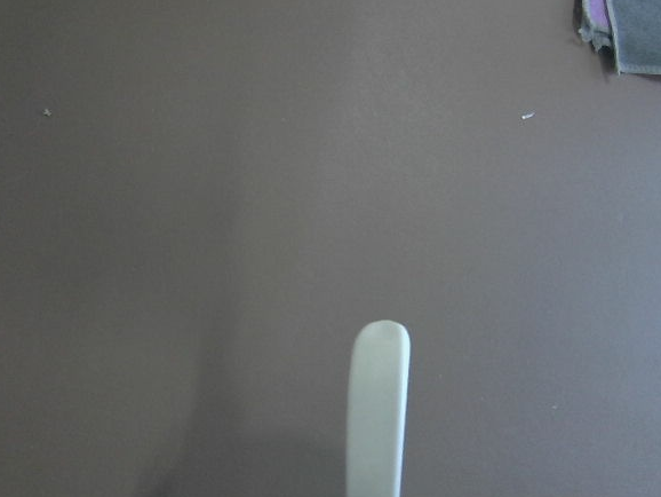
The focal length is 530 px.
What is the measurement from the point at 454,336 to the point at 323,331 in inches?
3.07

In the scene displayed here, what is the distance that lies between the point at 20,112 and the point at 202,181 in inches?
3.62

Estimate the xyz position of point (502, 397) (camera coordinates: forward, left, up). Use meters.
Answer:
(0.305, -0.099, -0.086)

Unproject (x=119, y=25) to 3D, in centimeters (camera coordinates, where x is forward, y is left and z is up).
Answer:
(28.2, 11.2, 11.8)

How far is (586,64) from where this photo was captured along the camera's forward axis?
0.371 m

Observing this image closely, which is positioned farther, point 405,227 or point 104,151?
point 405,227

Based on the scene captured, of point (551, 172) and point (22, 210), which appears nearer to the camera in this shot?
point (22, 210)

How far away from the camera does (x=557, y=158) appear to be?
349 millimetres

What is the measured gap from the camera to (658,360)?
344 mm

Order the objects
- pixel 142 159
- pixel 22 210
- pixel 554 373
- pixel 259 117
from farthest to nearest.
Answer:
pixel 554 373
pixel 259 117
pixel 142 159
pixel 22 210

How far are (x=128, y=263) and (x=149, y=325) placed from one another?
32mm

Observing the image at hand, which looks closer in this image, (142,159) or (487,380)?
(142,159)

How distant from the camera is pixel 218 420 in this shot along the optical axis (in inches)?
10.17

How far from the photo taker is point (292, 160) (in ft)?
0.967

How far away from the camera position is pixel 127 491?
0.242 metres

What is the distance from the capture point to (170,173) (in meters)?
0.275

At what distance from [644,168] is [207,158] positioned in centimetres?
29.9

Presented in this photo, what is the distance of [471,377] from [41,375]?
22.0cm

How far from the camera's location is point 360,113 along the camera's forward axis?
1.025ft

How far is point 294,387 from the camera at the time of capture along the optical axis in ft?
0.891

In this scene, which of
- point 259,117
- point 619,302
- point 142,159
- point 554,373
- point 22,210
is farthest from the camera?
point 619,302

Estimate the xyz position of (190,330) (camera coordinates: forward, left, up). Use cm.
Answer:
(26.3, 6.9, -4.0)

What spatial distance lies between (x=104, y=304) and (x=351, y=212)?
136mm
